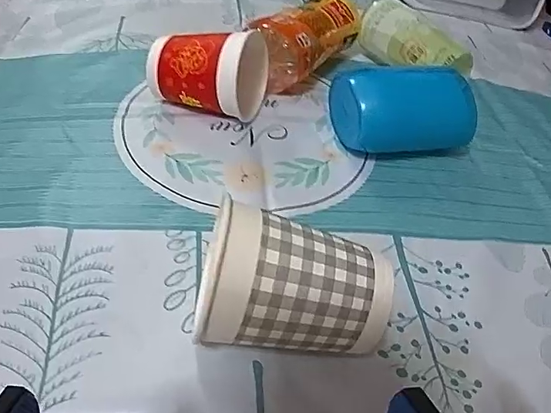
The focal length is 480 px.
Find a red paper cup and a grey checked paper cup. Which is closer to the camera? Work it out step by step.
Red paper cup: at (206, 72), depth ≈ 31.1 cm
Grey checked paper cup: at (294, 290), depth ≈ 19.6 cm
Depths: 19.6 < 31.1
Closer to the camera: grey checked paper cup
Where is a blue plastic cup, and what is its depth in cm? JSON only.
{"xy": [401, 109], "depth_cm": 29.7}
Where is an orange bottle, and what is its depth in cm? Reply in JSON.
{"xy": [307, 36], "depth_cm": 34.2}
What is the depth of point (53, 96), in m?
0.373
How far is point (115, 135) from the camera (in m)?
0.340
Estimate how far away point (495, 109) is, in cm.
38.7
